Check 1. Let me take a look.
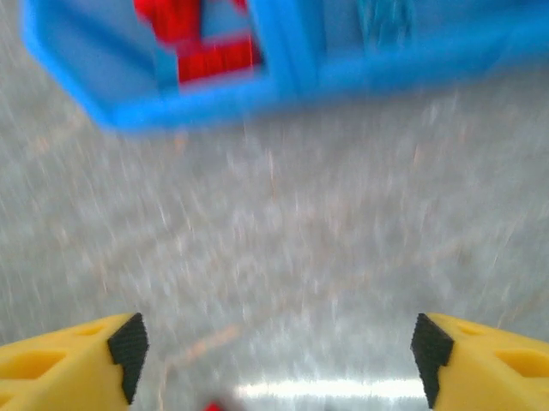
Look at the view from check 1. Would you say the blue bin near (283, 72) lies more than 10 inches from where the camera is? nope
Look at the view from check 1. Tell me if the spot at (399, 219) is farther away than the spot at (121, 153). nope
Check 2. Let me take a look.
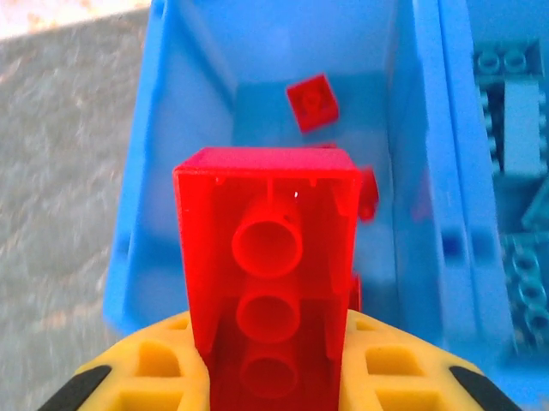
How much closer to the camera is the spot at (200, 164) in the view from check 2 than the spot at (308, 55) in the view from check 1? 5.1 inches
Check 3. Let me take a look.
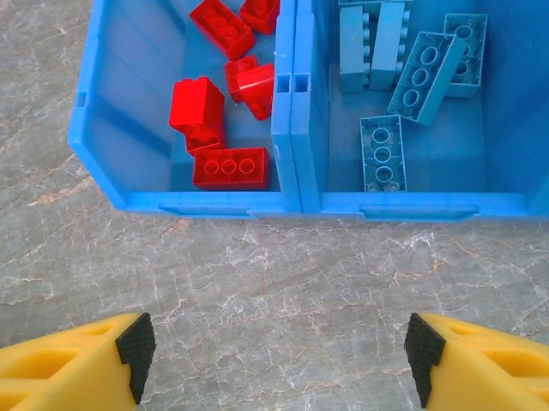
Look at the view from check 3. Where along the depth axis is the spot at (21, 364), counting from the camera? about 2.6 inches
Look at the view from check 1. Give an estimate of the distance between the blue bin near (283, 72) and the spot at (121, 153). about 7.5 inches
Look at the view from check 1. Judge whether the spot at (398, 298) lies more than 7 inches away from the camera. yep
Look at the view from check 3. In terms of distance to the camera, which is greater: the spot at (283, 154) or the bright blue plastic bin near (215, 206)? the bright blue plastic bin near (215, 206)
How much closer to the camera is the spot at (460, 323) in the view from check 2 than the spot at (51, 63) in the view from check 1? 3.4 inches
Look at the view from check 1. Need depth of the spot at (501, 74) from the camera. about 8.7 inches
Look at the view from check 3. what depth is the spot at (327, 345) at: about 10.5 inches
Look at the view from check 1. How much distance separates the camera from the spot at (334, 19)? about 9.9 inches
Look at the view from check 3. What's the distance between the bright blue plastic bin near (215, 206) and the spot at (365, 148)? about 5.1 inches
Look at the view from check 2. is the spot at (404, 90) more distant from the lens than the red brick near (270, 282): yep
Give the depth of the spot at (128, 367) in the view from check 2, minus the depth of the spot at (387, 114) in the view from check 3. -9.0 inches
